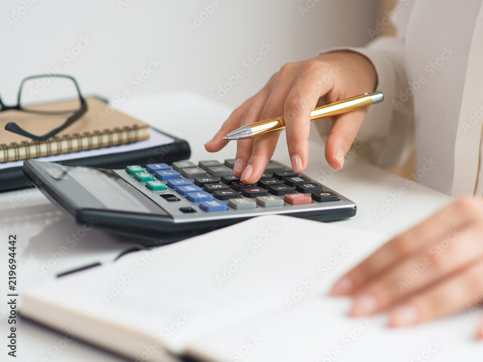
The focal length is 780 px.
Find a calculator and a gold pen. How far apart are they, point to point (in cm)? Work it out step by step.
Calculator: pixel (182, 198), depth ~ 43.5 cm
Gold pen: pixel (315, 115), depth ~ 51.7 cm
Difference across the image ~ 9.4 cm
Depth difference = 51.7 - 43.5 = 8.2 cm
Straight-line distance = sqrt(difference across the image**2 + depth difference**2) = sqrt(9.4**2 + 8.2**2) = 12.5 cm
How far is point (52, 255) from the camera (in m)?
0.40
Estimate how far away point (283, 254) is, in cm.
37.5
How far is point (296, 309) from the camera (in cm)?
33.2
